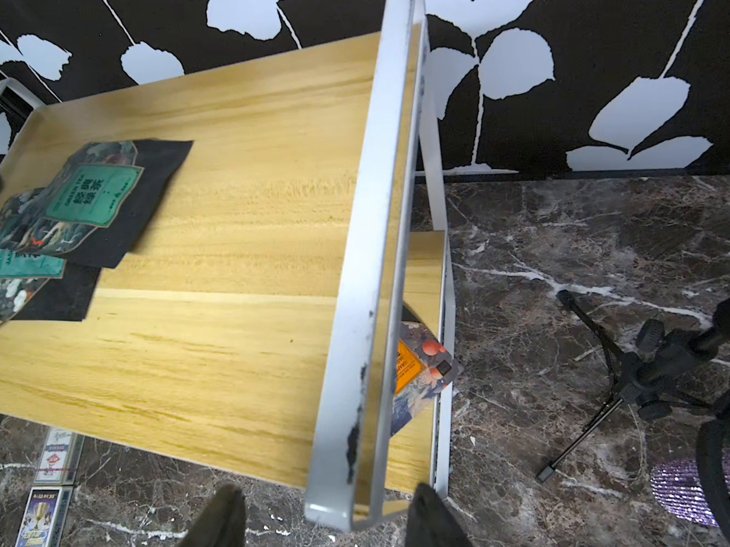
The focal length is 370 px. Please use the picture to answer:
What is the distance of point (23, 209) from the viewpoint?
0.186 m

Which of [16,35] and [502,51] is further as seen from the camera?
[16,35]

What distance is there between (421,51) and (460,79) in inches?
12.32

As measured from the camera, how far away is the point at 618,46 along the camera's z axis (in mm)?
404

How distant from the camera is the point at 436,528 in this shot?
7.4 centimetres

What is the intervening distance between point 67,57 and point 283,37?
1.133ft

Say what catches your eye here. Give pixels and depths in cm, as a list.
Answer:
- small tripod [622,382]: 34.4 cm

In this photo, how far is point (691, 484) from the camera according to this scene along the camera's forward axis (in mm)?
237

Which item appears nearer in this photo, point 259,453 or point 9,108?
point 259,453

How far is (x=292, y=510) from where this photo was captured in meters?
0.408

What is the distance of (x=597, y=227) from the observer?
48.1 centimetres

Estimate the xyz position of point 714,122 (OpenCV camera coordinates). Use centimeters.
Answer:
(37.6, -15.3, 45.8)

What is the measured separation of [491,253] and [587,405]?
188mm

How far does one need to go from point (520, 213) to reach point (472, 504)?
33.0 cm

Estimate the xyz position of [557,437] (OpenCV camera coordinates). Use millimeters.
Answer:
(192, 156, 394)

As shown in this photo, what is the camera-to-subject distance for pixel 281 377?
0.124m

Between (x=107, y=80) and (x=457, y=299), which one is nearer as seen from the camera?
(x=457, y=299)

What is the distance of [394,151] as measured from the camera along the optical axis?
0.403 feet
